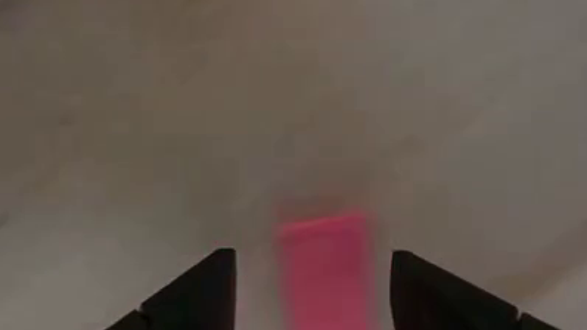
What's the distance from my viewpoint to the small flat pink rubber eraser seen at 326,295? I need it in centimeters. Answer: 12.6
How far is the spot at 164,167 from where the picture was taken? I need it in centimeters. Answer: 10.8
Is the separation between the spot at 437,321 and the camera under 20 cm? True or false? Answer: true
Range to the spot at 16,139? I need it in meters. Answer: 0.101
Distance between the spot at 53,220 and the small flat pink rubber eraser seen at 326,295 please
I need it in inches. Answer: 2.8
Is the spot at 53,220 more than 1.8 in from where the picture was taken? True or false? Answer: true
